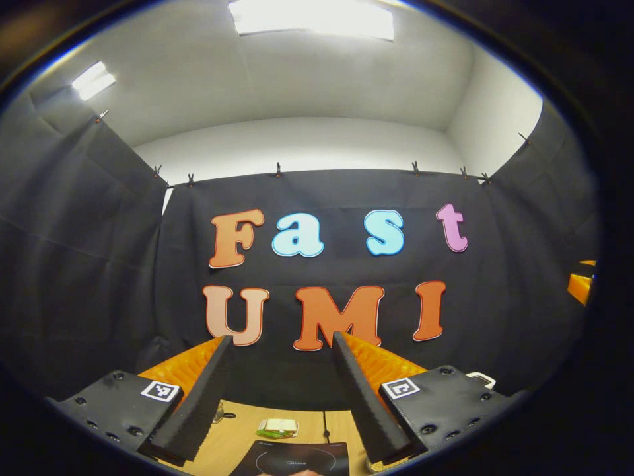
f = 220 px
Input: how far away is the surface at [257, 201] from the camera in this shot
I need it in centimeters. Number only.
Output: 100.5
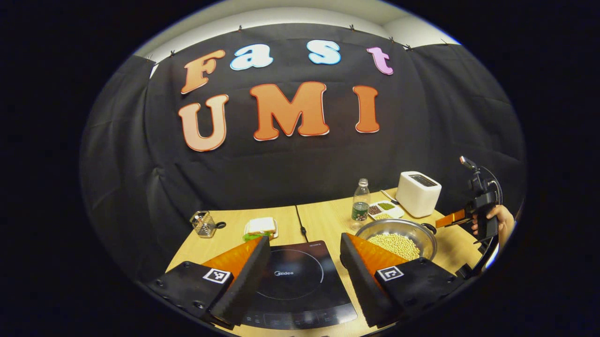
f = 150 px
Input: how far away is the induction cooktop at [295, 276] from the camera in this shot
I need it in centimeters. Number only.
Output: 28.3
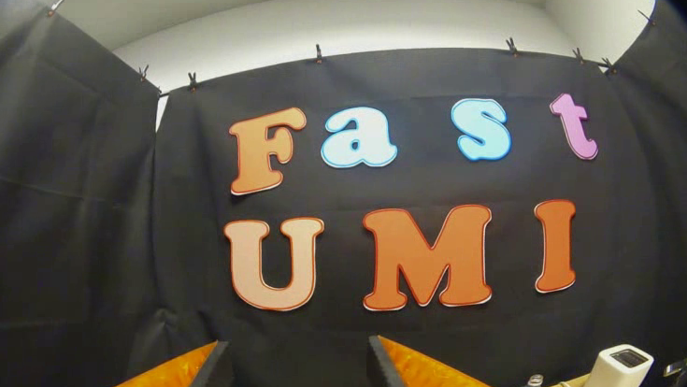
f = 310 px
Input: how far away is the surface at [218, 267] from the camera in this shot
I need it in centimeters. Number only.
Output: 81.8
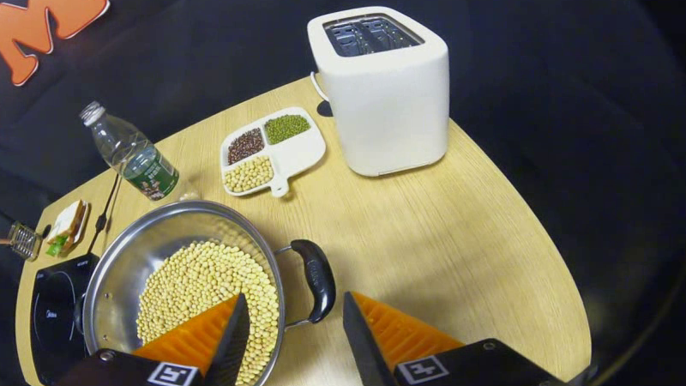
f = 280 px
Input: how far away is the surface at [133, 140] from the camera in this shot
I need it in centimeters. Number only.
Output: 22.8
